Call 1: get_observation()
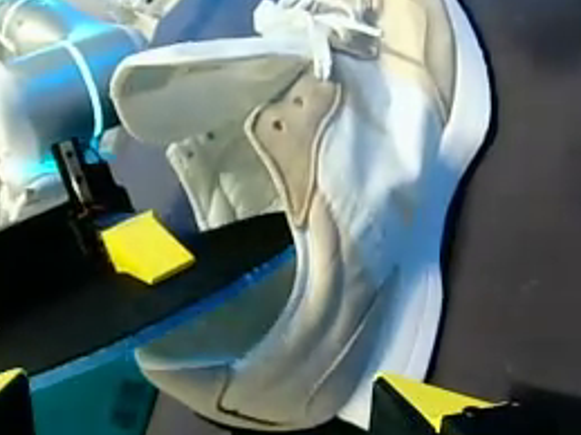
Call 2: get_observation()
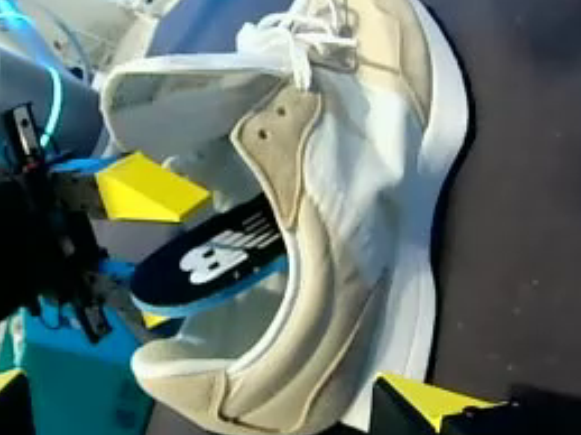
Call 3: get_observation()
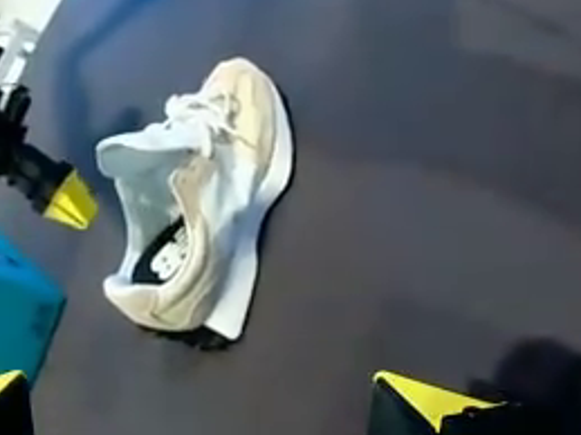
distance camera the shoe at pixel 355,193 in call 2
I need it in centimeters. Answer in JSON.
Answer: {"value_cm": 18.5}
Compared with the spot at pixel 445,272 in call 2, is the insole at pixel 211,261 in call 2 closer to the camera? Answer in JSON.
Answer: {"value": true}
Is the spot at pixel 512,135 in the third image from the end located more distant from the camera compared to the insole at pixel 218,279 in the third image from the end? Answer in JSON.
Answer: {"value": true}
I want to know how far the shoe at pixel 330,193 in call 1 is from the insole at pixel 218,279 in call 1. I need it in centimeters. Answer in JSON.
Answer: {"value_cm": 5.2}
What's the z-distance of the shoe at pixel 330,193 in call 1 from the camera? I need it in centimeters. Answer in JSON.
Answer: {"value_cm": 17.9}
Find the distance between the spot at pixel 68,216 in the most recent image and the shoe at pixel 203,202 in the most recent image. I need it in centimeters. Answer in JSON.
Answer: {"value_cm": 10.9}
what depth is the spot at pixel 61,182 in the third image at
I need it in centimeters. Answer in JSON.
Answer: {"value_cm": 32.8}
